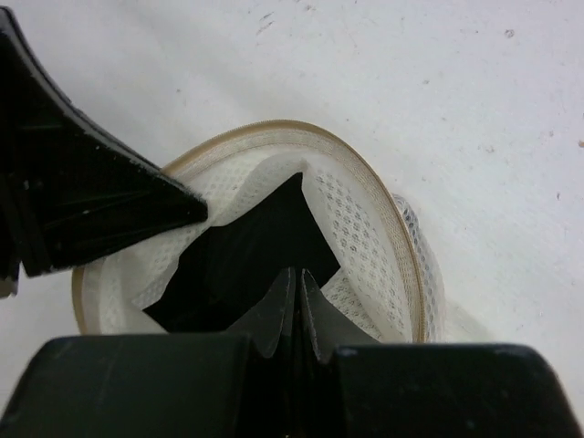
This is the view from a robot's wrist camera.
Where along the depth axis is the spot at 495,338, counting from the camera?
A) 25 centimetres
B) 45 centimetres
A
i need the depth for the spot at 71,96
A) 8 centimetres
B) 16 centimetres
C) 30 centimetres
C
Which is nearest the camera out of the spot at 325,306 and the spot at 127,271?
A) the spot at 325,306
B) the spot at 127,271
A
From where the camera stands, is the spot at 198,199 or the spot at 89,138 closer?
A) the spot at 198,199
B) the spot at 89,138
B
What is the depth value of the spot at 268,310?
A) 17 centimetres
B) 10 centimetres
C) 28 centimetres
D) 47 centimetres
B
